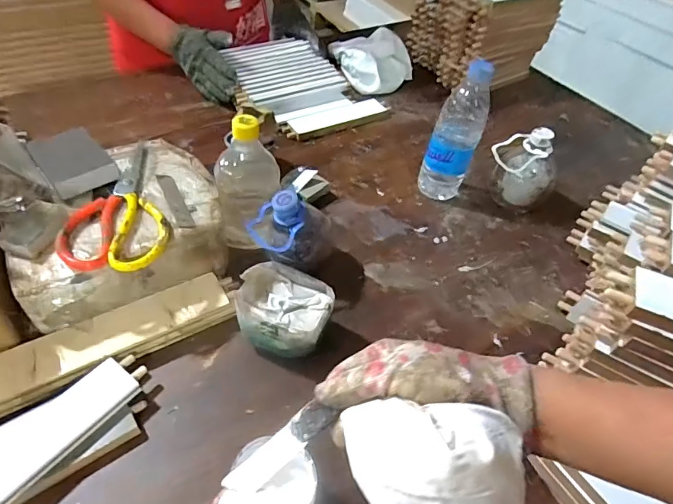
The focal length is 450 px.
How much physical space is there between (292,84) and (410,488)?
29.88 inches

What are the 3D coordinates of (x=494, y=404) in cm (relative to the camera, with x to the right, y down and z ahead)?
(10.0, 9.7, 28.8)

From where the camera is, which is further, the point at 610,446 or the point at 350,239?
the point at 350,239

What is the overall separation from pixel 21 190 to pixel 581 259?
28.29 inches

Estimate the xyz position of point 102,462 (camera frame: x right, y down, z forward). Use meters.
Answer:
(-0.221, 0.199, 0.422)

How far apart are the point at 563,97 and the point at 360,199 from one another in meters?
0.587

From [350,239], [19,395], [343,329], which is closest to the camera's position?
[19,395]

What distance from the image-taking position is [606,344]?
400mm

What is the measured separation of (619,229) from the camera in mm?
569

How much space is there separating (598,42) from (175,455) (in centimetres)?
168.7

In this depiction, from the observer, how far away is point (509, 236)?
685 mm

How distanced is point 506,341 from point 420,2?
73.2cm

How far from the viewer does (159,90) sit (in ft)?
2.808

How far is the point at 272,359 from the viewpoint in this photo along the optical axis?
20.23 inches

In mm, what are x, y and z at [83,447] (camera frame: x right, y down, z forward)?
(-237, 183, 418)

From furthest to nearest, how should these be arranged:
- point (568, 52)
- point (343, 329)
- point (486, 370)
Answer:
point (568, 52) > point (343, 329) > point (486, 370)

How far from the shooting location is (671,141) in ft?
1.847

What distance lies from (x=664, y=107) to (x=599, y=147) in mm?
794

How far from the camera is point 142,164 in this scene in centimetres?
55.9

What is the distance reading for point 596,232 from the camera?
59.4cm

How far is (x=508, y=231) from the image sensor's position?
68.6cm

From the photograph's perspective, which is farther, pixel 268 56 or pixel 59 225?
pixel 268 56

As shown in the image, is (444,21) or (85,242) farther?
(444,21)
